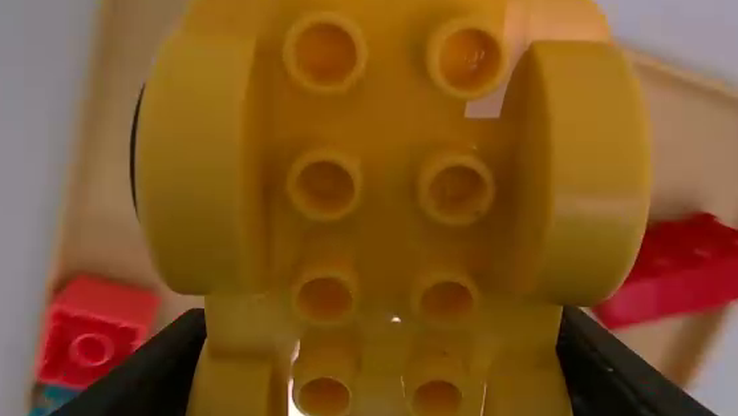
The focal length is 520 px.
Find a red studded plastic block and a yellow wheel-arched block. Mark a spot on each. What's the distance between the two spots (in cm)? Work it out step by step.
Red studded plastic block: pixel (698, 265), depth ≈ 18.8 cm
Yellow wheel-arched block: pixel (578, 181), depth ≈ 5.6 cm
Gap in the image plane ≈ 10.4 cm
Depth gap = 18.8 - 5.6 = 13.2 cm
Total distance = √(gap in the image plane² + depth gap²) = √(10.4² + 13.2²) = 16.8 cm
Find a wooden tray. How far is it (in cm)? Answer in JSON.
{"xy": [710, 128], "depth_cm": 20.4}
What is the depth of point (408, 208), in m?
0.066
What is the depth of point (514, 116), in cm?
6.4
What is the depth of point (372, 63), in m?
0.062
